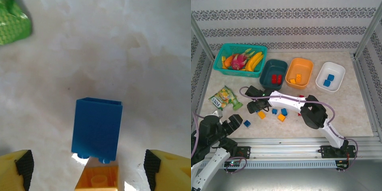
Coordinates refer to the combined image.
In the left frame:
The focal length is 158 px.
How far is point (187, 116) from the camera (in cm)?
12.4
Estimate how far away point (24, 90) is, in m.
0.152
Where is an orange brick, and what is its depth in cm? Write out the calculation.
Pixel: (98, 180)
Endpoints: (80, 178), (117, 178)
Apparent span = 117 − 80 = 37 px
True span ≈ 3.0 cm
Distance from the camera = focal length × true span / apparent span = 158 × 3.0 / 37 = 12.8 cm
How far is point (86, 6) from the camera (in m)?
0.135
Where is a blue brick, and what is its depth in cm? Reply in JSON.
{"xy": [98, 129], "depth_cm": 10.7}
